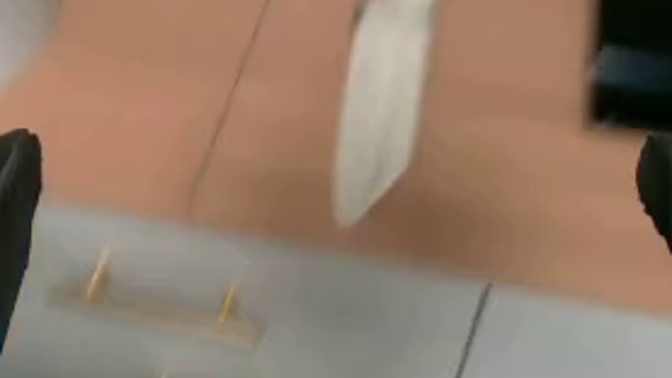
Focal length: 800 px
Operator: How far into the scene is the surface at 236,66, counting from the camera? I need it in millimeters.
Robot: roughly 464 millimeters
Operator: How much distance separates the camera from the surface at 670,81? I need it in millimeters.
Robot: roughly 459 millimeters
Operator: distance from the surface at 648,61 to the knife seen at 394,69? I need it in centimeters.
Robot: roughly 14.9 centimeters
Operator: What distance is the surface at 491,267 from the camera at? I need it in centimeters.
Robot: roughly 40.1 centimeters
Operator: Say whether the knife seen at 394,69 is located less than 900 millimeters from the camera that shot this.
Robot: yes
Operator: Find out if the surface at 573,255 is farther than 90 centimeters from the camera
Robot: no
